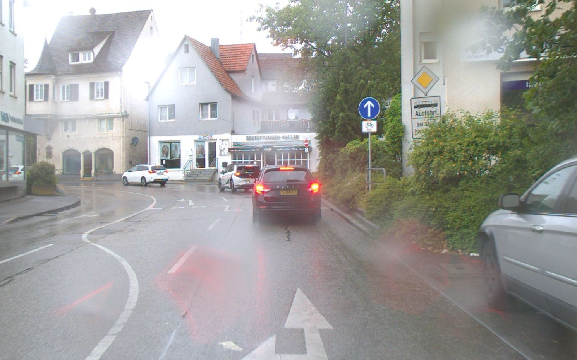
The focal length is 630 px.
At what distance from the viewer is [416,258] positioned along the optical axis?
10.4 meters

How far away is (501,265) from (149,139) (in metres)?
49.0

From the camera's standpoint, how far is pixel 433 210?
11314 mm

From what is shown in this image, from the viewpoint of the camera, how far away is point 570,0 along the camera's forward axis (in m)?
9.86

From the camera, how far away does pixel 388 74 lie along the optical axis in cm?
3213

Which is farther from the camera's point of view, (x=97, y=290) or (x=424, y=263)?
(x=424, y=263)

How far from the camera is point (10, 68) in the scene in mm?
27290

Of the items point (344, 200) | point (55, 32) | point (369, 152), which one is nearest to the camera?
point (344, 200)

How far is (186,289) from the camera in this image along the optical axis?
7.82 metres

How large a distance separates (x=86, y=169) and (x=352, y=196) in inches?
1695

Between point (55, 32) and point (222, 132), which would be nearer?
point (222, 132)

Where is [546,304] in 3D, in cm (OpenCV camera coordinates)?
(223, 103, 548)

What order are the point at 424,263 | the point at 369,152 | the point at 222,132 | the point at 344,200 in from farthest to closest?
the point at 222,132, the point at 369,152, the point at 344,200, the point at 424,263

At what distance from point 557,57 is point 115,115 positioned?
4815 cm

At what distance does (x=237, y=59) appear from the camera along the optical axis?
56389mm

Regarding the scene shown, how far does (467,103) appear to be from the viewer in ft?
50.3

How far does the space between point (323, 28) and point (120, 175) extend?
2936cm

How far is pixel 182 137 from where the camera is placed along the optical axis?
52333 mm

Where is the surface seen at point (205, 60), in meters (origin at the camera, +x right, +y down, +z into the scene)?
(-6.91, -9.56, 51.99)

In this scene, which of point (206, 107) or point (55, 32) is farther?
point (55, 32)

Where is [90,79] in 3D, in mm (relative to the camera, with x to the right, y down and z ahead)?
(-17684, -8598, 55260)

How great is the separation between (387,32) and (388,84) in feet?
11.8

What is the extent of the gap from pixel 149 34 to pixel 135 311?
55.6m
